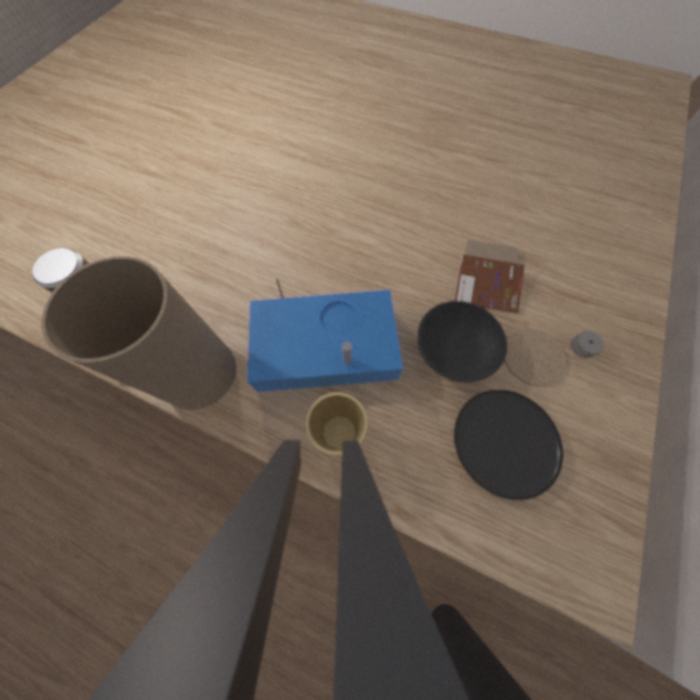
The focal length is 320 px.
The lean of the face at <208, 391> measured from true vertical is 0°.
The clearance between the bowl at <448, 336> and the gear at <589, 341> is 10.6 centimeters.
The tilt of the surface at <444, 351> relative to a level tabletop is 0°.
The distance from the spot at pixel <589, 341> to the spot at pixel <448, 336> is 19.3 centimeters.
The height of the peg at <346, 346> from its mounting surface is 4.5 centimeters.
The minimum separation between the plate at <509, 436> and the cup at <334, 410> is 11.8 centimeters.
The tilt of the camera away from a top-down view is 22°.
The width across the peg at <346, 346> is 1.1 centimeters.
